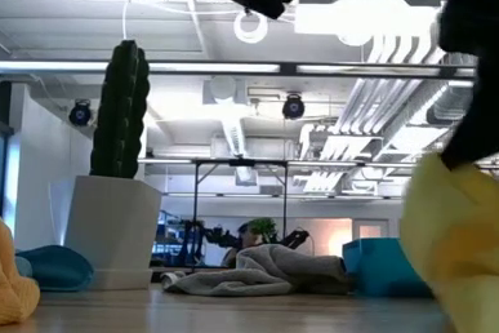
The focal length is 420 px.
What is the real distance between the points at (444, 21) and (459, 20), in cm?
1.2
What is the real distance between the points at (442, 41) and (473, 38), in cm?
2.5
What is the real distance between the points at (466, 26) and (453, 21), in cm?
1.0
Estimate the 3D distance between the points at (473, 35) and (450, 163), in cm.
10.5
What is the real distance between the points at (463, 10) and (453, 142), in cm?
9.3
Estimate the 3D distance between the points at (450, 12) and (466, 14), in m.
0.011
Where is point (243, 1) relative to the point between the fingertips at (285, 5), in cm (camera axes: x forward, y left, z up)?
0.9, 3.0, 0.7
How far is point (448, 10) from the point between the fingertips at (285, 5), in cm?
11.6
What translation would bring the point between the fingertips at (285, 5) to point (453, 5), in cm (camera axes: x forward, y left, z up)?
0.7, -11.8, 0.4
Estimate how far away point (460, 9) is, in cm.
29.2
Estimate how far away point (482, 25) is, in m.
0.299
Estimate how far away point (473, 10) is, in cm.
28.9
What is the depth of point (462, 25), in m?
0.309
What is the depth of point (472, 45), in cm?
32.5
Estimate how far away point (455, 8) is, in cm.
29.4
